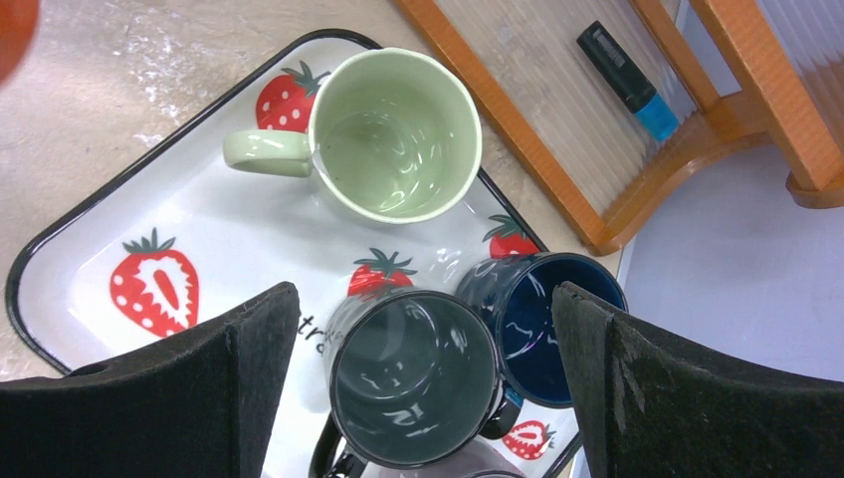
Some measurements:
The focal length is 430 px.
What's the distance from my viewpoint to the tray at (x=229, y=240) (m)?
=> Roughly 0.268 m.
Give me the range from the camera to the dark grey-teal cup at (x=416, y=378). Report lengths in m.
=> Roughly 0.299 m.
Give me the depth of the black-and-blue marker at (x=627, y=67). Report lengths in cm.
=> Roughly 32.6 cm.
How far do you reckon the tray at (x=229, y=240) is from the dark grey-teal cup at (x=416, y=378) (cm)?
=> Roughly 15.3 cm.
